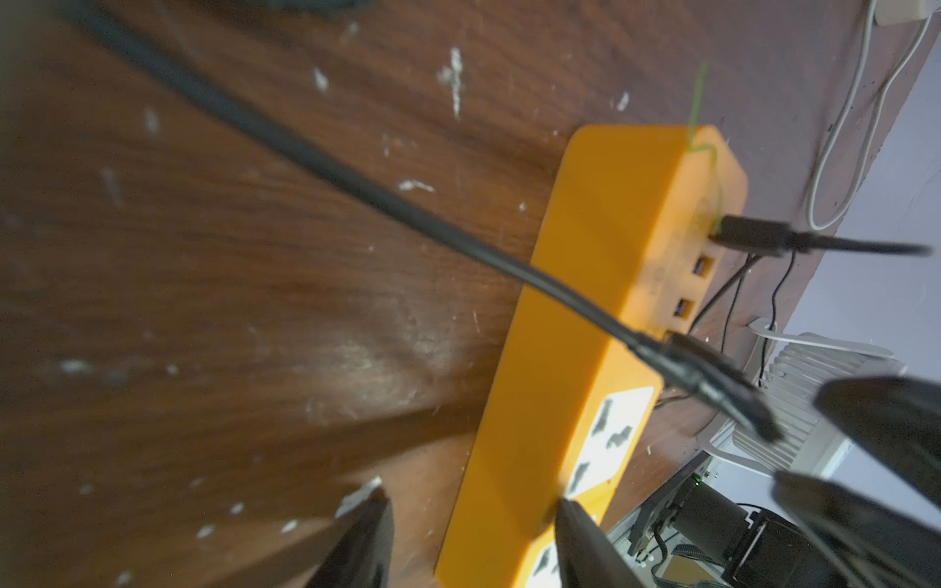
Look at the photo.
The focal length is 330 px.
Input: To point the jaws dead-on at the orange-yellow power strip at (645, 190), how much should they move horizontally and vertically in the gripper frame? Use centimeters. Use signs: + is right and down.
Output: (4.0, -7.8)
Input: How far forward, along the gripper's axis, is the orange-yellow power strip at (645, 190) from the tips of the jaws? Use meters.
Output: 0.016
